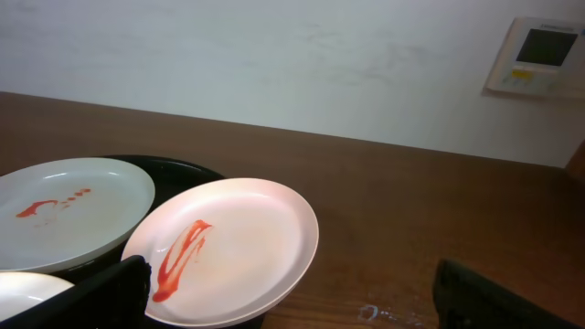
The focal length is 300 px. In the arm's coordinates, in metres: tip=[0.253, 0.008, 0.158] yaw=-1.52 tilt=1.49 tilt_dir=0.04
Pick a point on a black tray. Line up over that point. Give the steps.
Black tray: pixel (186, 171)
Spot straight below the gripper: below the picture
Error right in the picture ≈ -0.128 m
Error up in the picture ≈ 0.286 m
Picture right, in the arm's axes = (cos(yaw), sin(yaw)) = (cos(-1.52), sin(-1.52)) = (0.051, -0.999)
Picture up, in the arm's axes = (-sin(yaw), cos(yaw)) = (0.999, 0.051)
Move = error right × picture right + error up × picture up = -0.128 × (0.051, -0.999) + 0.286 × (0.999, 0.051) = (0.279, 0.142) m
Goal = tip + move = (0.253, 0.008) + (0.279, 0.142) = (0.532, 0.150) m
Distance to move = √(0.279² + 0.142²) = 0.313 m
Already lined up (within 0.02 m)? 0.313 ≥ 0.02, so no
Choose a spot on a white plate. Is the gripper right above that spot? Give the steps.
White plate: pixel (228, 247)
Spot straight below the gripper: below the picture
Error right in the picture ≈ -0.046 m
Error up in the picture ≈ 0.156 m
Picture right, in the arm's axes = (cos(yaw), sin(yaw)) = (cos(-1.52), sin(-1.52)) = (0.051, -0.999)
Picture up, in the arm's axes = (-sin(yaw), cos(yaw)) = (0.999, 0.051)
Move = error right × picture right + error up × picture up = -0.046 × (0.051, -0.999) + 0.156 × (0.999, 0.051) = (0.153, 0.054) m
Goal = tip + move = (0.253, 0.008) + (0.153, 0.054) = (0.406, 0.062) m
Distance to move = √(0.153² + 0.054²) = 0.162 m
Lined up (within 0.02 m)? 0.162 ≥ 0.02, so no
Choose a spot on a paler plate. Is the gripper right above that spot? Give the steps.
Paler plate: pixel (74, 206)
Spot straight below the gripper: below the picture
Error right in the picture ≈ -0.236 m
Error up in the picture ≈ 0.208 m
Picture right, in the arm's axes = (cos(yaw), sin(yaw)) = (cos(-1.52), sin(-1.52)) = (0.051, -0.999)
Picture up, in the arm's axes = (-sin(yaw), cos(yaw)) = (0.999, 0.051)
Move = error right × picture right + error up × picture up = -0.236 × (0.051, -0.999) + 0.208 × (0.999, 0.051) = (0.196, 0.246) m
Goal = tip + move = (0.253, 0.008) + (0.196, 0.246) = (0.449, 0.254) m
Distance to move = √(0.196² + 0.246²) = 0.315 m
Lined up (within 0.02 m)? 0.315 ≥ 0.02, so no
